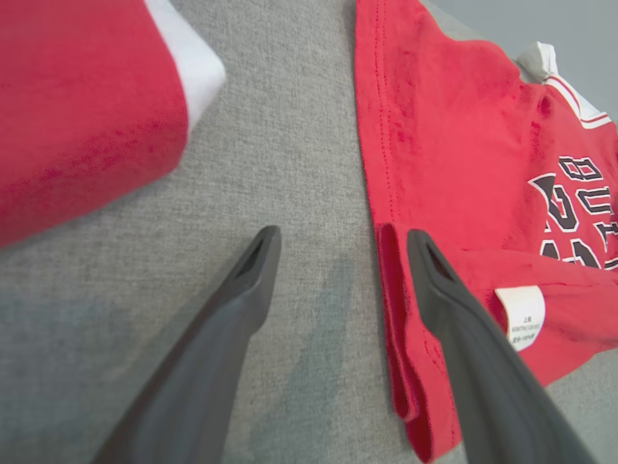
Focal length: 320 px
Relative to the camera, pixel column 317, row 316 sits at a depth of 11 cm.
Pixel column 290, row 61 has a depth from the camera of 14 cm.
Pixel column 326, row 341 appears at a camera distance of 11 cm.
